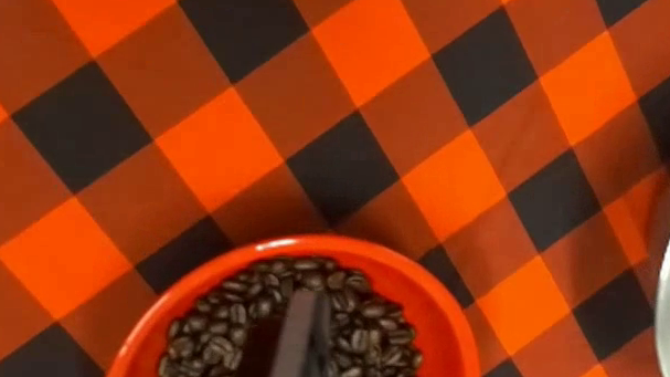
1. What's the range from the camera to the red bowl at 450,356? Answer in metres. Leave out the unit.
0.352
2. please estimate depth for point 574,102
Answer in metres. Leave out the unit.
0.383
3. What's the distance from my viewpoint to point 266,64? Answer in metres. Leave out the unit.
0.346
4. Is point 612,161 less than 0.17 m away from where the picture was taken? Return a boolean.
false
